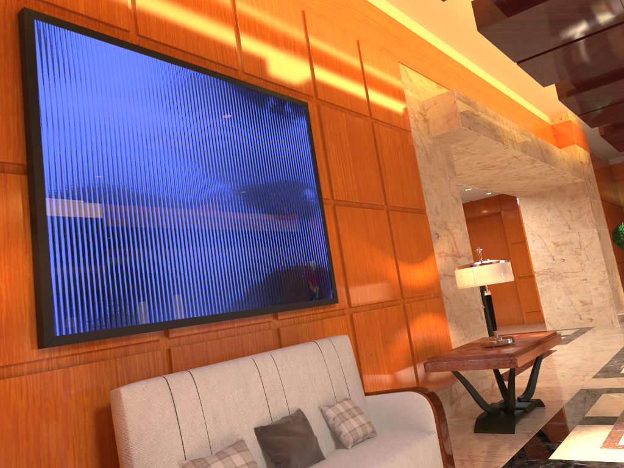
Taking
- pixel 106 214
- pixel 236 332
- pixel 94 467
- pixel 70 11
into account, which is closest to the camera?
pixel 94 467

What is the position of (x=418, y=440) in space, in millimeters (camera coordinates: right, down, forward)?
(562, 1198, 2838)

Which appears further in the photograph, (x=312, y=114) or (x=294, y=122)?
(x=312, y=114)

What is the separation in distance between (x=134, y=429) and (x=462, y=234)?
180 inches

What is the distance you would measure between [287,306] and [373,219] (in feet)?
4.66

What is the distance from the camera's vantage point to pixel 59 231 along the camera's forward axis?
2.24m

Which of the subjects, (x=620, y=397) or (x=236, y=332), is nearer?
(x=236, y=332)

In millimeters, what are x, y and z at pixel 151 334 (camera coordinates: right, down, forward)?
(-755, 575, 2537)

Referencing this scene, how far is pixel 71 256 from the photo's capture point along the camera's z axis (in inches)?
89.0

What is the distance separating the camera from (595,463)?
10.3 feet

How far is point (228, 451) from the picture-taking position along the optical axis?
2238mm

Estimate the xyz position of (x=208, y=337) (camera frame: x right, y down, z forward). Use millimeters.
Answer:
(-541, 657, 2828)

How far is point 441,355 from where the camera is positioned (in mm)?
4289

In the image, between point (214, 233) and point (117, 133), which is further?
point (214, 233)

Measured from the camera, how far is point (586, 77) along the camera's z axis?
21.7 ft

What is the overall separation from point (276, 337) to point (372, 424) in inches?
30.0

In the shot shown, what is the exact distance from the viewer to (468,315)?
559cm

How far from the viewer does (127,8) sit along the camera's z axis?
2.86 meters

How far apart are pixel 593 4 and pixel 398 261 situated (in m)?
2.74

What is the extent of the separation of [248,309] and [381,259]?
1.64 m

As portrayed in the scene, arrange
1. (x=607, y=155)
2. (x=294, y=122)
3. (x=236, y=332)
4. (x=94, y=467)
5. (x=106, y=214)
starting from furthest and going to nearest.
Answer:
(x=607, y=155) > (x=294, y=122) > (x=236, y=332) > (x=106, y=214) > (x=94, y=467)

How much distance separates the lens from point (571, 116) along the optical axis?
35.9 ft

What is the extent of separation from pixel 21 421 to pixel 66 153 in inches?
42.9
